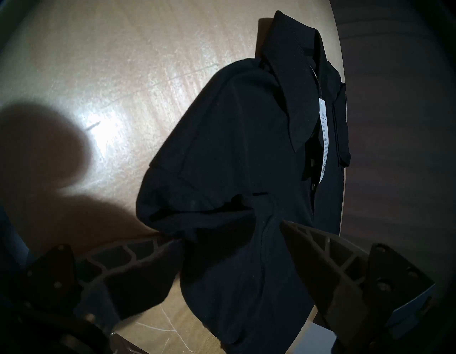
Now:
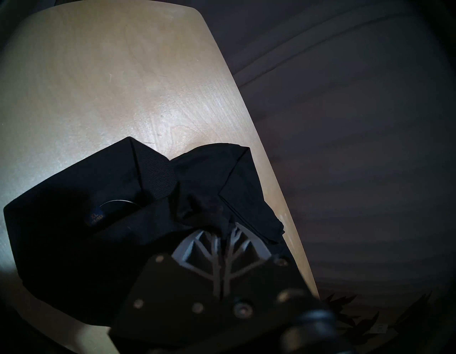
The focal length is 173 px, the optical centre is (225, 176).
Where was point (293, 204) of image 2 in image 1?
hidden
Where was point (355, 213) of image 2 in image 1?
[373, 190]
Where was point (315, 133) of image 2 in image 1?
[362, 107]
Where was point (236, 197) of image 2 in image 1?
[339, 113]
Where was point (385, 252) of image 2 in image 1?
[388, 234]
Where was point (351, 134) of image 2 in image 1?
[391, 117]
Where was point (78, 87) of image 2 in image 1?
out of view
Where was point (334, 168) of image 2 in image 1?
[368, 144]
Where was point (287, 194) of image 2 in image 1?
hidden
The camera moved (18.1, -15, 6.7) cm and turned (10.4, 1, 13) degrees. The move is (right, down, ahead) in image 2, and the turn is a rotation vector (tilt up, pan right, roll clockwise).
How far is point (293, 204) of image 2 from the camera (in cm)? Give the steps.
Match in image 1: hidden, so can't triangulate
Depth by eye ≈ 105.9 cm
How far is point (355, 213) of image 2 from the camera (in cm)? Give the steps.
Match in image 1: (373, 190)
Lens distortion: too large to triangulate
Depth by eye ≈ 84.8 cm
